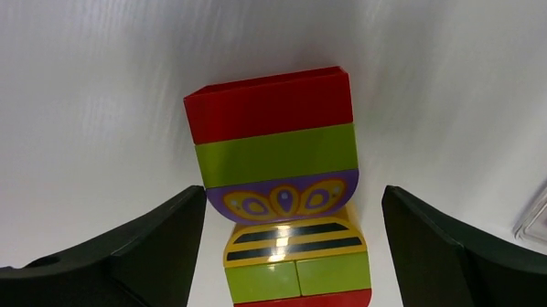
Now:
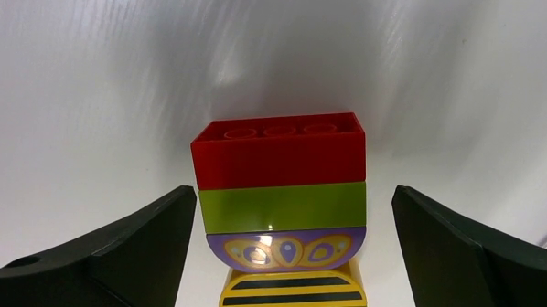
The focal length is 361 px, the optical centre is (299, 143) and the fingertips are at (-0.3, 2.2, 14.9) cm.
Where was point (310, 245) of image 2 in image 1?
[306, 192]
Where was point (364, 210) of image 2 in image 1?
[354, 152]
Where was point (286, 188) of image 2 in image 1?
[278, 136]
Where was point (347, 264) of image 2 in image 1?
[343, 209]
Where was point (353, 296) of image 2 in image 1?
[353, 242]
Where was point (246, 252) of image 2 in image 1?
[245, 204]
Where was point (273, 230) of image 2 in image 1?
[269, 179]
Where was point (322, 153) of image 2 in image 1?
[309, 98]
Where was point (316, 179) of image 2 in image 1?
[305, 124]
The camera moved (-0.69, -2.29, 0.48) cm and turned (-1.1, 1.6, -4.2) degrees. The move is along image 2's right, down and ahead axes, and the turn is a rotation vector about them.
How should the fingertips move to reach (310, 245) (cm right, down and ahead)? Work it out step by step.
Match in image 1: (306, 192)
Lens distortion: small
Corrected for the turn = (306, 192) rotated by (1.1, -1.6, 4.2) degrees = (293, 185)
Parallax in y = 185 − 245 = -60 px
Pixels from centre = 185 − 143 = 42 px
Depth = (focal length × move down − pixels from centre × move ahead) / parallax = (361 × (-2.29) − 42 × 0.48) / (-60) = (-826.69 − 20.16) / (-60) = -846.85 / (-60) = 14.1 cm
Right of the camera = (x − centre x) × depth / focal length = (310 − 299) × 14.1 / 361 = 0.4 cm
Down from the camera = (y − centre y) × depth / focal length = (245 − 143) × 14.1 / 361 = 4.0 cm
From the fingertips = (right, down, depth) − fingertips = (0.4, 4.0, 14.1) − (-0.3, 2.2, 14.9) = (0.7, 1.8, -0.8) cm
Between the fingers? yes
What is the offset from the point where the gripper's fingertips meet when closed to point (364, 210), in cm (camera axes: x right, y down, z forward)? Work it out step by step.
Match in image 1: (354, 152)
Lens distortion: small
Corrected for the turn = (354, 152) rotated by (1.1, -1.6, 4.2) degrees = (343, 149)
Parallax in y = 149 − 210 = -61 px
Pixels from centre = 149 − 143 = 6 px
Depth = (focal length × move down − pixels from centre × move ahead) / parallax = (361 × (-2.29) − 6 × 0.48) / (-61) = (-826.69 − 2.88) / (-61) = -829.57 / (-61) = 13.6 cm
Right of the camera = (x − centre x) × depth / focal length = (364 − 299) × 13.6 / 361 = 2.4 cm
Down from the camera = (y − centre y) × depth / focal length = (210 − 143) × 13.6 / 361 = 2.5 cm
From the fingertips = (right, down, depth) − fingertips = (2.4, 2.5, 13.6) − (-0.3, 2.2, 14.9) = (2.7, 0.3, -1.3) cm
Between the fingers? maybe
